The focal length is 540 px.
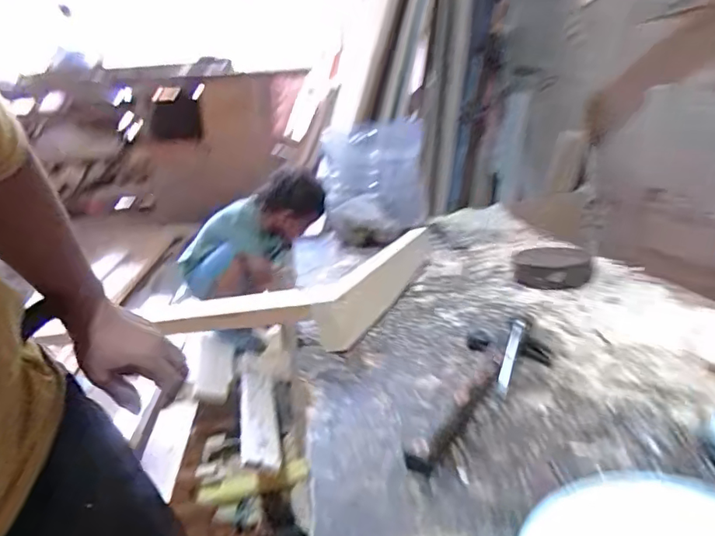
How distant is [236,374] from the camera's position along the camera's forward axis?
156.6cm

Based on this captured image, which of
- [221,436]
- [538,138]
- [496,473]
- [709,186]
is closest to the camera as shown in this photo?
[496,473]

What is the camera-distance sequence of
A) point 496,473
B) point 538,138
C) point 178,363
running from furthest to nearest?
point 538,138 → point 178,363 → point 496,473

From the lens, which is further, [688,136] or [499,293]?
[688,136]

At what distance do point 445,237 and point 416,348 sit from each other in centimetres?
67.0

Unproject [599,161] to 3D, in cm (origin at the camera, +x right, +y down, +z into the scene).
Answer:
(73.8, -32.3, 164.3)

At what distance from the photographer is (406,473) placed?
0.451m

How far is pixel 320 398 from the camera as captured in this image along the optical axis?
601 millimetres

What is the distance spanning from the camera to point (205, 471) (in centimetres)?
144.1

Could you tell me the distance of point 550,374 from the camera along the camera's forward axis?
0.602 m

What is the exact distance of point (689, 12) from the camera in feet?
3.588

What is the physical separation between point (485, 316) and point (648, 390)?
0.895ft

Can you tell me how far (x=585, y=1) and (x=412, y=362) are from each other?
1079mm

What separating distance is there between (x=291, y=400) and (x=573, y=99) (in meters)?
1.237

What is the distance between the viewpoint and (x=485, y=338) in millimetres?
674

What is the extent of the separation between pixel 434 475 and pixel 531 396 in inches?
6.51

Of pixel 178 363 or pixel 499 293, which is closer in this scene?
pixel 178 363

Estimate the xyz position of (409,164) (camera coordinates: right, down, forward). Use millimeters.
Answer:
(117, -235, 1219)

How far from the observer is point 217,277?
1.683m

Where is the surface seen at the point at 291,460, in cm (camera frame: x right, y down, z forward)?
(-18.6, 54.6, 153.0)

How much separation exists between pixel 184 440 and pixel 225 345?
0.296m

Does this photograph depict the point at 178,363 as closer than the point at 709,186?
Yes

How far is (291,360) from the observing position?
1756mm
